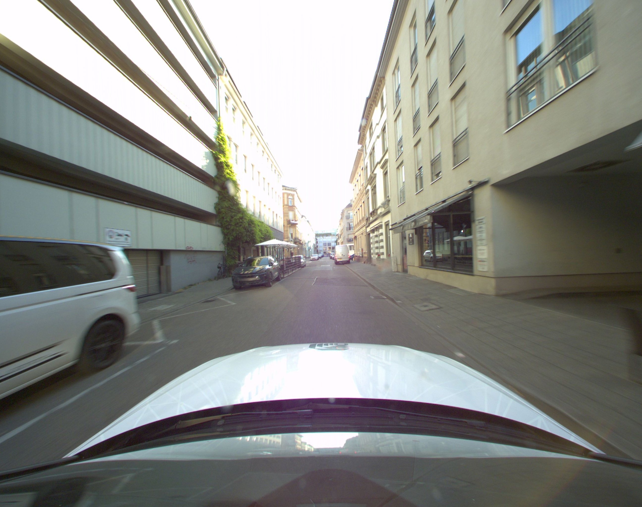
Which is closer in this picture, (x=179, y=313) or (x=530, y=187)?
(x=530, y=187)

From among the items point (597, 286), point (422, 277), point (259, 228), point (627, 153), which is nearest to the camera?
point (627, 153)

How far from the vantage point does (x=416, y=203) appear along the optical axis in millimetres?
11939

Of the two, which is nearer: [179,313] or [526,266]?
[526,266]

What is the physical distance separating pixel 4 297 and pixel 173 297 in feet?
26.9

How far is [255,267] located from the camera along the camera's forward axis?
11.9 meters

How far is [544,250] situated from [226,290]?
12285mm

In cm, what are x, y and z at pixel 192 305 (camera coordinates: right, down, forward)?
(-476, 187, 859)

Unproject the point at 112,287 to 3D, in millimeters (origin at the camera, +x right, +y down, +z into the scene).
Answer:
(-3342, 540, 3767)

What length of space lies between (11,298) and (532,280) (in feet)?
32.0

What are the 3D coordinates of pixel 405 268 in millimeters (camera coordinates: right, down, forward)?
(5239, 1073, 15737)

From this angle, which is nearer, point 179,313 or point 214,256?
point 179,313

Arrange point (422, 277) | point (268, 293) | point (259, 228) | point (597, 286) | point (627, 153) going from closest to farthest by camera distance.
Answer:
point (627, 153)
point (597, 286)
point (268, 293)
point (422, 277)
point (259, 228)

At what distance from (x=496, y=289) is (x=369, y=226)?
761 inches

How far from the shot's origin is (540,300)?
5.89 metres

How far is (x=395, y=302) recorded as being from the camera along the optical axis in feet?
25.1

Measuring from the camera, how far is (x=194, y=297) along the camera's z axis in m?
10.0

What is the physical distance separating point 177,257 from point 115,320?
28.7ft

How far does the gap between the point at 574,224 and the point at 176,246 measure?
1464 centimetres

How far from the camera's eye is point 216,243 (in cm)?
1542

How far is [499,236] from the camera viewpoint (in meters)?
6.55

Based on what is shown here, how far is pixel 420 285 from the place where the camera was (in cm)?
980

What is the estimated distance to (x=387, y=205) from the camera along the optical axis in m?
17.5
